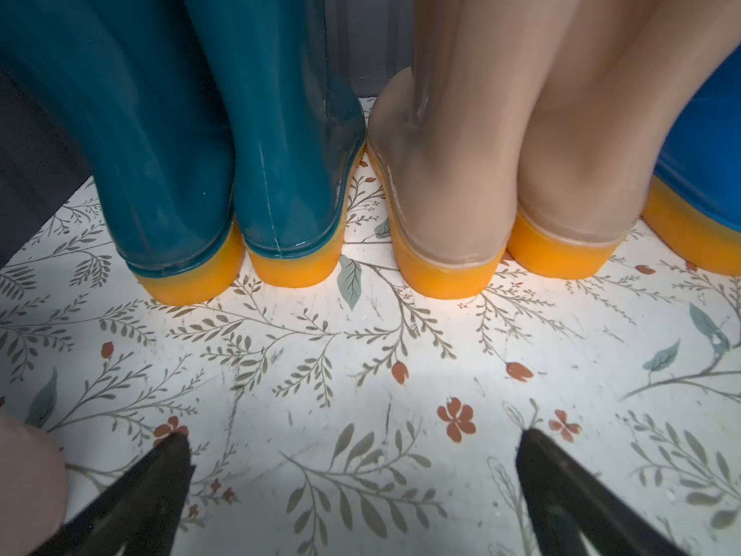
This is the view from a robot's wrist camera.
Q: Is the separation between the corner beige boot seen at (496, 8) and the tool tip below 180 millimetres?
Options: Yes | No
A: Yes
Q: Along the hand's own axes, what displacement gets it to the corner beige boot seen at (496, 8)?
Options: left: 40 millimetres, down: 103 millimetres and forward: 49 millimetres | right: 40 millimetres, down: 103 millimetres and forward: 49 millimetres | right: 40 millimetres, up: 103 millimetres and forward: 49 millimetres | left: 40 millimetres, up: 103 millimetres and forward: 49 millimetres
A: right: 40 millimetres, up: 103 millimetres and forward: 49 millimetres
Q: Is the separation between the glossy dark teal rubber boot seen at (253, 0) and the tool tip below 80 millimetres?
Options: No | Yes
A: No
